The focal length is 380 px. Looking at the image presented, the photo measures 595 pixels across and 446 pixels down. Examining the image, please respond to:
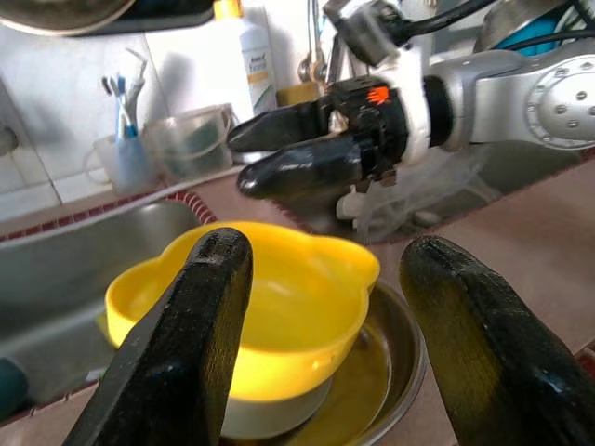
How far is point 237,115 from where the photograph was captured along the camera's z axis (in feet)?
1.813

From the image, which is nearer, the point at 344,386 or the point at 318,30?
the point at 344,386

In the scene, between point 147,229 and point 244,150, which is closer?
point 244,150

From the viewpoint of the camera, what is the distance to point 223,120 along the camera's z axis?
0.534 meters

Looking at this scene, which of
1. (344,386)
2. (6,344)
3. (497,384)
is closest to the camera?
(497,384)

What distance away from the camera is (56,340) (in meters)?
0.509

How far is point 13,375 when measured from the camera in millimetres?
412

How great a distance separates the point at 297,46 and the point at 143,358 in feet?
2.183

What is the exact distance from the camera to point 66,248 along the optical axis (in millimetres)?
496

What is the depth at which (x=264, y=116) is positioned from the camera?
26.9 cm

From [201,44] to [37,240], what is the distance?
1.183 feet

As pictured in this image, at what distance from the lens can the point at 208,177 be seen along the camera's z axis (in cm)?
53.3

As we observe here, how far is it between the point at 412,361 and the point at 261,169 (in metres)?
0.132

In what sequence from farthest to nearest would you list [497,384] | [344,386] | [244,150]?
[244,150] > [344,386] > [497,384]

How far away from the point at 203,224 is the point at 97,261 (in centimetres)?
19.3

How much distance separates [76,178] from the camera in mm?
553

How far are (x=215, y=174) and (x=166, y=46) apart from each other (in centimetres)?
20.5

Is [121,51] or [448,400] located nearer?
[448,400]

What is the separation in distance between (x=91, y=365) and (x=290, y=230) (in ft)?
1.263

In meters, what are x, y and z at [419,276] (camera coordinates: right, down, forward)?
(0.030, 0.014, 0.094)

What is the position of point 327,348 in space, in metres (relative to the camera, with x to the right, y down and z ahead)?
(0.012, 0.056, 0.164)

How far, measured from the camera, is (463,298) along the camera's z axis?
7.2 cm

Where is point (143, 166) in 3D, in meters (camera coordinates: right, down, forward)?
(-0.223, -0.077, 0.535)
